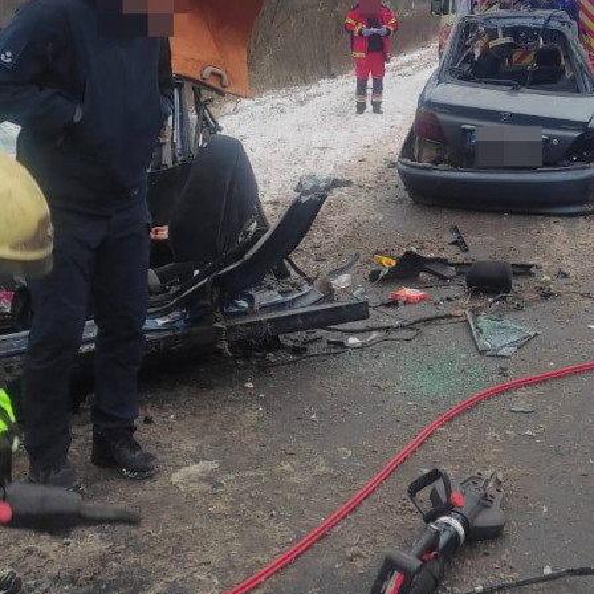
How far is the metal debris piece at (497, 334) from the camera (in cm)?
480.1
